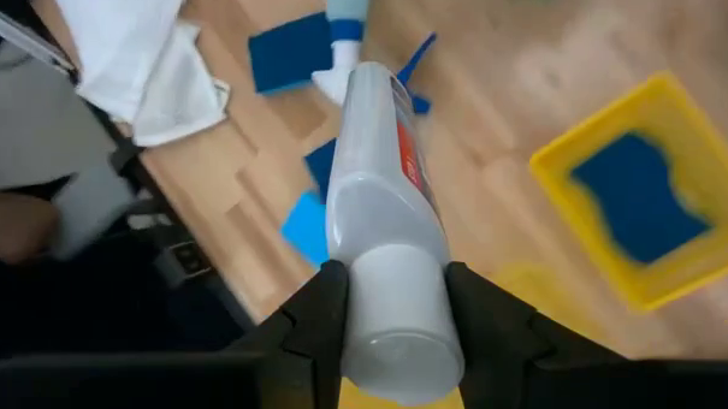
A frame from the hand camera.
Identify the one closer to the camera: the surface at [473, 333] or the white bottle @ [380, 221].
the surface at [473, 333]
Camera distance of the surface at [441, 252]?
102 mm
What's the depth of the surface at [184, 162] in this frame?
490 mm
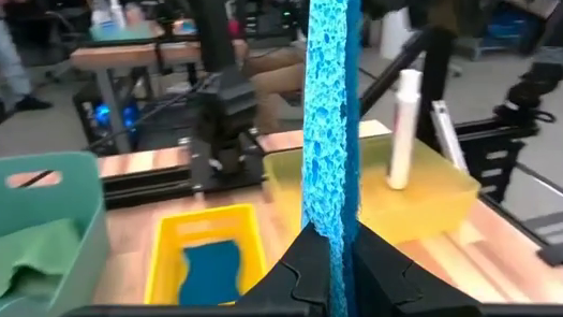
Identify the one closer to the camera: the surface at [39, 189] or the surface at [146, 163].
the surface at [39, 189]
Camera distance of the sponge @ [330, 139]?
96 mm
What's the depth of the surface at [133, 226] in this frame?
509 mm
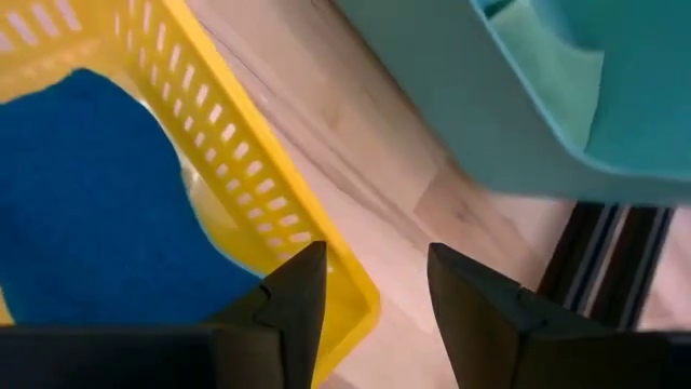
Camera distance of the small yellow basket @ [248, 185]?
130 mm
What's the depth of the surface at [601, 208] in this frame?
242 mm
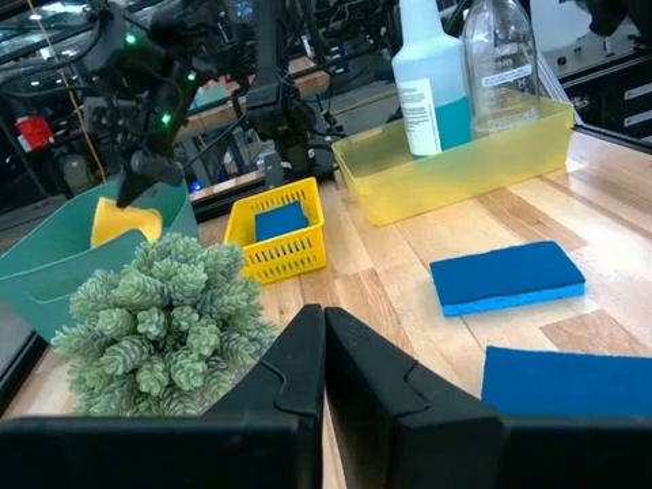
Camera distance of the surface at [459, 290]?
369 mm
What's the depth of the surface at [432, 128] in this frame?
575 mm
